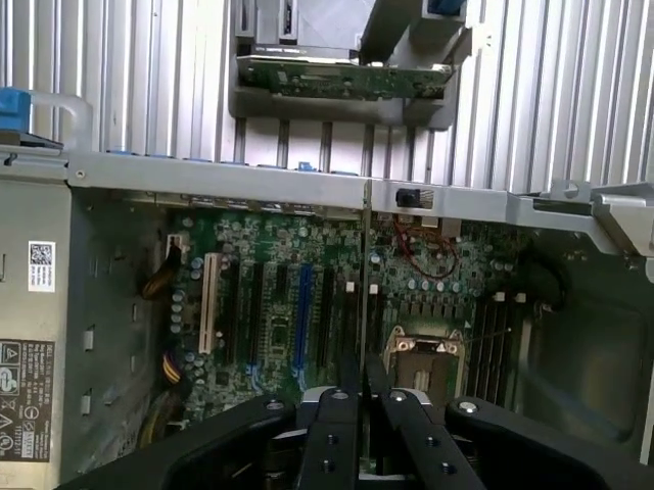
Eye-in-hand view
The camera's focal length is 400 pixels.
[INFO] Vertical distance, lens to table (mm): 374
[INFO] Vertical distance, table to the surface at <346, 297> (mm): 18
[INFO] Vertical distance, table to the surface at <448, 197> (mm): 169
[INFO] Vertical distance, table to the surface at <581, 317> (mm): 88
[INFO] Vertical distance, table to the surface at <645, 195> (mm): 159
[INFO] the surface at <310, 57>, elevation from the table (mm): 79
